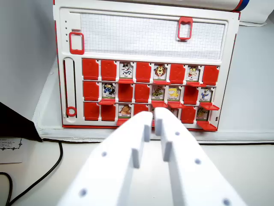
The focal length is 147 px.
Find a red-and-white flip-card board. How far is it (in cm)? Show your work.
Position in the image: (143, 30)
Opposite edges: (57, 63), (229, 69)
Size in the image = √((229 − 57)² + (69 − 63)²) = 172 px
Real size ≈ 31.1 cm
Distance from the camera = focal length × real size / size in the image = 147 × 31.1 / 172 = 26.6 cm
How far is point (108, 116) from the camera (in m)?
0.289
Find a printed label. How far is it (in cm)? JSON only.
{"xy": [10, 144], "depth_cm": 28.2}
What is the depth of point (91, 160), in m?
0.060
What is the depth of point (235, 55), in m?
0.455
